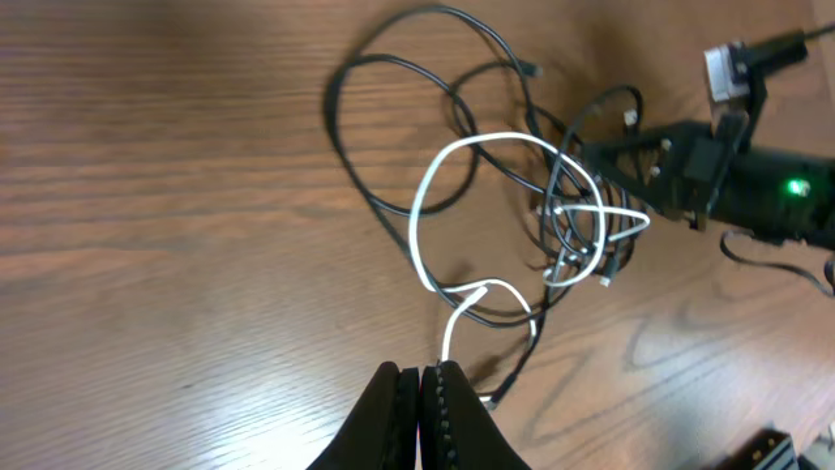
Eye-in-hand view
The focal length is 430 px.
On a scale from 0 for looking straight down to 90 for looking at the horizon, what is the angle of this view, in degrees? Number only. 26
